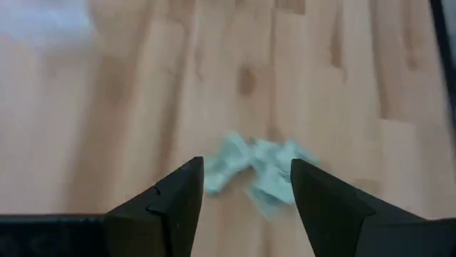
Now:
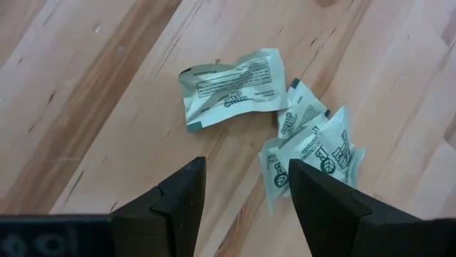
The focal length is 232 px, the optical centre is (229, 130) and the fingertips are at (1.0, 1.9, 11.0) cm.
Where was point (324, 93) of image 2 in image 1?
[275, 136]
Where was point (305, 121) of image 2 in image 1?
[270, 159]
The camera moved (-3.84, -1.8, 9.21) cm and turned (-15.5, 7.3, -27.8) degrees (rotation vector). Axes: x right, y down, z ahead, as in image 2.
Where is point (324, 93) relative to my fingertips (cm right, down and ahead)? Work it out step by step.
Same point in image 1: (275, 136)
Lens distortion: small
With the camera's turn undone = (275, 136) rotated by (15.5, -7.3, 27.8) degrees = (253, 89)
Parallax in x = 253 - 324 = -71 px
Pixels from centre = 253 - 229 = 24 px
Depth = (focal length × move right - pixels from centre × move ahead) / parallax = (232 × (-3.84) - 24 × 9.21) / (-71) = (-890.88 - 221.04) / (-71) = -1111.92 / (-71) = 15.7 cm
Right of the camera = (x - centre x) × depth / focal length = (324 - 229) × 15.7 / 232 = 6.4 cm
Down from the camera = (y - centre y) × depth / focal length = (93 - 130) × 15.7 / 232 = -2.5 cm
From the fingertips = (right, down, depth) - fingertips = (6.4, -2.5, 15.7) - (1.0, 1.9, 11.0) = (5.4, -4.4, 4.7) cm
Between the fingers? no
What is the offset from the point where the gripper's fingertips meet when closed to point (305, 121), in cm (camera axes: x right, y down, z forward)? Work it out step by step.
Same point in image 1: (270, 159)
Lens distortion: small
With the camera's turn undone = (270, 159) rotated by (15.5, -7.3, 27.8) degrees = (238, 107)
Parallax in x = 238 - 305 = -67 px
Pixels from centre = 238 - 229 = 9 px
Depth = (focal length × move right - pixels from centre × move ahead) / parallax = (232 × (-3.84) - 9 × 9.21) / (-67) = (-890.88 - 82.89) / (-67) = -973.77 / (-67) = 14.5 cm
Right of the camera = (x - centre x) × depth / focal length = (305 - 229) × 14.5 / 232 = 4.8 cm
Down from the camera = (y - centre y) × depth / focal length = (121 - 130) × 14.5 / 232 = -0.6 cm
From the fingertips = (right, down, depth) - fingertips = (4.8, -0.6, 14.5) - (1.0, 1.9, 11.0) = (3.8, -2.5, 3.5) cm
Between the fingers? no
